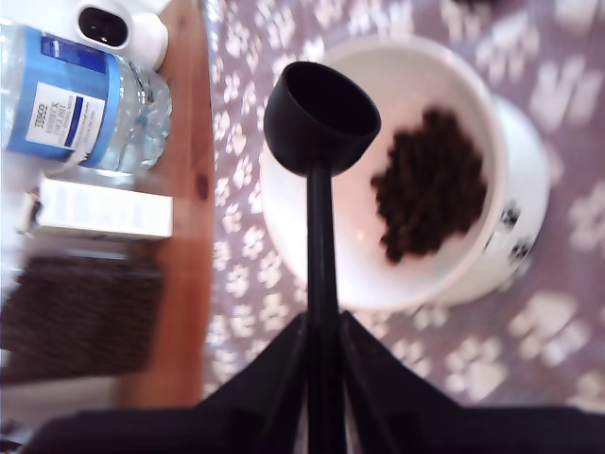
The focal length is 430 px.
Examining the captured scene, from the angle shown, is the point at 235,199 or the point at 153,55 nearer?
the point at 235,199

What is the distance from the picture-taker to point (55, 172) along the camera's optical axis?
0.51 meters

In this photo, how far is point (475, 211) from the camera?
19.8 centimetres

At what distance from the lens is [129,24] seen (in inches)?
22.71

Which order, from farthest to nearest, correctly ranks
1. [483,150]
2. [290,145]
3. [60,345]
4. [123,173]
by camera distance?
[123,173] → [60,345] → [483,150] → [290,145]

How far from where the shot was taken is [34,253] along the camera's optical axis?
0.50 metres

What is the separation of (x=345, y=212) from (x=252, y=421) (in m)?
0.18

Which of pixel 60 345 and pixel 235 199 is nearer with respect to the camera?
pixel 235 199

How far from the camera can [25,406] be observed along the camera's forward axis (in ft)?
1.73

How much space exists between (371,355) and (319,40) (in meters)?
0.32

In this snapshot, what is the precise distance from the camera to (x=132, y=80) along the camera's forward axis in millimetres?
543

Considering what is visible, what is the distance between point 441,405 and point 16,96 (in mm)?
544

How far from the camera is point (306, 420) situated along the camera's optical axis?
107 mm

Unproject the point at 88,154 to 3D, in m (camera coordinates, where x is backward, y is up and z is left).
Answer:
(-0.536, 0.097, 0.275)

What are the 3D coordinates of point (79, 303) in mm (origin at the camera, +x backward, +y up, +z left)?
(-480, -79, 256)

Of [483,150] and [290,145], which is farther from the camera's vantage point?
[483,150]

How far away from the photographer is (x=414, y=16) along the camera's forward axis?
0.28m

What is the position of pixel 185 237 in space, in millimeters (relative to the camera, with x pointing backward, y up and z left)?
(-518, -7, 149)

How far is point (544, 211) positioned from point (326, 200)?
0.13 metres

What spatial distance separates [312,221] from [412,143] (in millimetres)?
106

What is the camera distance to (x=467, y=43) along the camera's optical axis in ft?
0.83

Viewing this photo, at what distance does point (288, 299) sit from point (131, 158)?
34.7 centimetres

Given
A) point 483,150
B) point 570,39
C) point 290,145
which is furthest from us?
point 570,39
